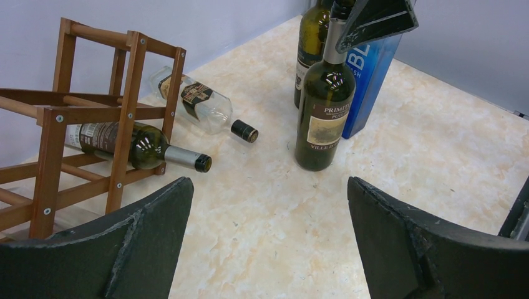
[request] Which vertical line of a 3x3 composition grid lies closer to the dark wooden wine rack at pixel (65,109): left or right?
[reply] Left.
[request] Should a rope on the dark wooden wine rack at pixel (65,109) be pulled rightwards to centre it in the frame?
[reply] Yes.
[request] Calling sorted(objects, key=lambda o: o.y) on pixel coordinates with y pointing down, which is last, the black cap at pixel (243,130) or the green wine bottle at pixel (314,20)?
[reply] The black cap.
